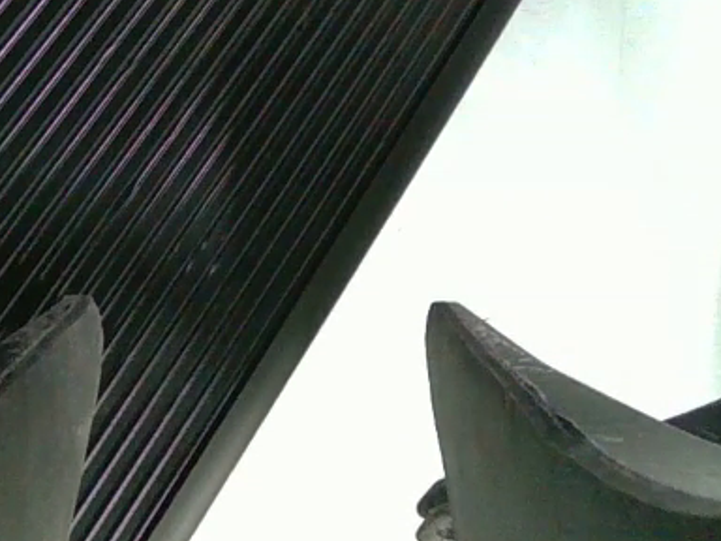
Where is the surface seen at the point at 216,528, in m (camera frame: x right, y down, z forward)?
(-0.049, 0.086, 0.271)

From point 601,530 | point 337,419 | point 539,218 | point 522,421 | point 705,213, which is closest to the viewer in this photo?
point 601,530

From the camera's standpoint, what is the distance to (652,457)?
80 mm

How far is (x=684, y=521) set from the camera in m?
0.060

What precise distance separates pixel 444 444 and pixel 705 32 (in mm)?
362

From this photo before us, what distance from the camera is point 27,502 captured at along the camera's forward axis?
0.102 meters

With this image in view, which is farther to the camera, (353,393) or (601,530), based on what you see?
(353,393)

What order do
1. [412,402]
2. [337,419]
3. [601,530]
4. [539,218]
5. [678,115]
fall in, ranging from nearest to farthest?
[601,530] → [337,419] → [412,402] → [539,218] → [678,115]

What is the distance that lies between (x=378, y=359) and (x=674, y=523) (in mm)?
248

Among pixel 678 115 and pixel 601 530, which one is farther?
pixel 678 115

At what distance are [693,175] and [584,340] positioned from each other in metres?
0.116

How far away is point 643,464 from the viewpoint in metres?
0.078

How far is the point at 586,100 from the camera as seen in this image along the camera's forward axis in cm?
36.7

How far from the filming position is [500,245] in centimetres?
34.4

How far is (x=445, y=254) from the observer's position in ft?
1.059

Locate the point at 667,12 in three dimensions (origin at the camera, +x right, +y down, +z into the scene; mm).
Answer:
(146, -125, 399)

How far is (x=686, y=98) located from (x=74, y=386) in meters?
0.378

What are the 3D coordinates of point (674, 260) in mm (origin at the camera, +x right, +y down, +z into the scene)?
(162, -6, 442)

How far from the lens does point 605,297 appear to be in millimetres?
404

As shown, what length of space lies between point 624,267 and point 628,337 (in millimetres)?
38

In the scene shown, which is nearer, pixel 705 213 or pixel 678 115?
pixel 678 115

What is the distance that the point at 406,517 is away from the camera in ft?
1.094

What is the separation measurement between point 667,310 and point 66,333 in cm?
38.4
